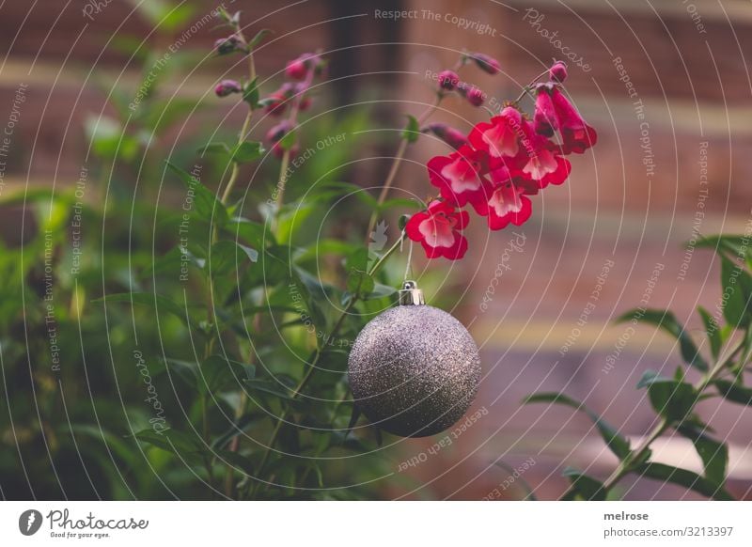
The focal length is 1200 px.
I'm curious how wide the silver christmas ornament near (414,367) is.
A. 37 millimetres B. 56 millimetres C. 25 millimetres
B. 56 millimetres
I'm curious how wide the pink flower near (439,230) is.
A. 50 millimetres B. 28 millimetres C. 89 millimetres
B. 28 millimetres
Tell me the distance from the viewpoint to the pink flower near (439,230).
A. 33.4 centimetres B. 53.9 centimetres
B. 53.9 centimetres
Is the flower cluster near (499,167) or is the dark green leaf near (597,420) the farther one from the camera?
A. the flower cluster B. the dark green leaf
B. the dark green leaf
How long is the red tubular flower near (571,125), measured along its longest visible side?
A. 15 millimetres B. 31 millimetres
B. 31 millimetres
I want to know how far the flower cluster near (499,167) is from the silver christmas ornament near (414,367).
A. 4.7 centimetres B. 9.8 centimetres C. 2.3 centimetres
B. 9.8 centimetres
